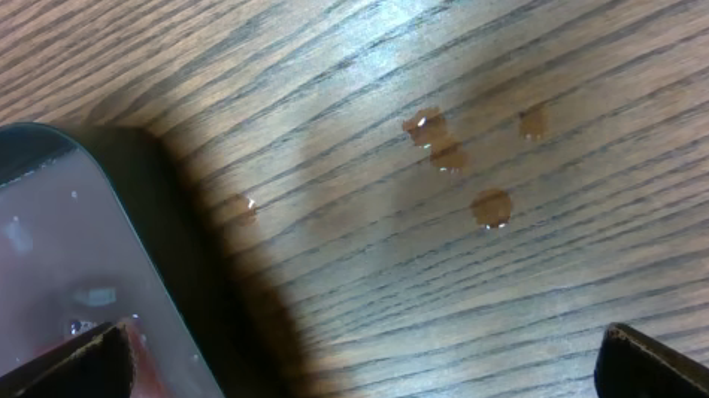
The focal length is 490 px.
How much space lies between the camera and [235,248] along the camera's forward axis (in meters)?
0.18

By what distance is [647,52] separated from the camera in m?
0.14

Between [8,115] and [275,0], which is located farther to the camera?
[8,115]

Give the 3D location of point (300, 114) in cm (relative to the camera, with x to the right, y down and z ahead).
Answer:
(-1.8, -2.9, 16.3)

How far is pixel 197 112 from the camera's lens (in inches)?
6.66

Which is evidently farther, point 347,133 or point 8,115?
point 8,115

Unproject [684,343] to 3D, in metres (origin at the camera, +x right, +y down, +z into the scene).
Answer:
(0.111, 0.049, 0.163)

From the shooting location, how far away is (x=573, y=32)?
0.460 feet

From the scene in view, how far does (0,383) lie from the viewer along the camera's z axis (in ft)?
0.23

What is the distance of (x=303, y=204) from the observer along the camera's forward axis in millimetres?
172

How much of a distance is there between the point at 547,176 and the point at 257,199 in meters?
0.10

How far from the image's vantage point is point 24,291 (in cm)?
20.2

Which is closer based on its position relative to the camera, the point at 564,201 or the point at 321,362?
the point at 564,201

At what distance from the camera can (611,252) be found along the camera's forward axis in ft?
0.52

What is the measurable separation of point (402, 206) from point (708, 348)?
0.11m

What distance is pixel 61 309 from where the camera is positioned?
201 millimetres

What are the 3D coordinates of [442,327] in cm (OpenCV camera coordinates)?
(3.2, 4.6, 17.6)

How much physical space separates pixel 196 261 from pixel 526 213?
4.37 inches

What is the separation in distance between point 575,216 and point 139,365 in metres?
0.18

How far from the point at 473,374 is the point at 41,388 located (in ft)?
0.47

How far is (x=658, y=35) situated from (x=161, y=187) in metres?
0.16
